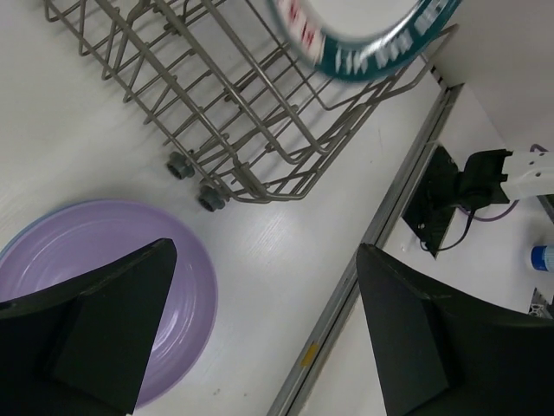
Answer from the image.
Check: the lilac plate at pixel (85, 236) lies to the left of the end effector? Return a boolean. true
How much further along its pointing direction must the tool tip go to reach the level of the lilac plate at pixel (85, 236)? 10.4 centimeters
